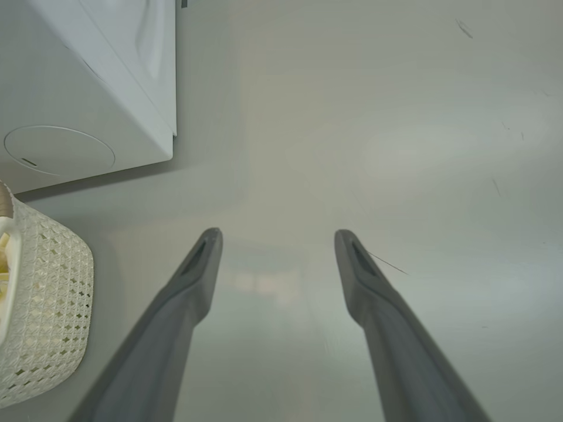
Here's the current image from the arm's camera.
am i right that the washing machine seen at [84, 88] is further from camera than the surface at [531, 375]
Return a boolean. False
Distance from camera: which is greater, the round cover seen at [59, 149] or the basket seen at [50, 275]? The round cover
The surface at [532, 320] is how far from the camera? 292 millimetres
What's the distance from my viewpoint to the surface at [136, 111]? 277 millimetres
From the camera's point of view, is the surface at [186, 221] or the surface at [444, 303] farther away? The surface at [186, 221]
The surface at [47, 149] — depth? 289 millimetres
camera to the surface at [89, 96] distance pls 239 millimetres
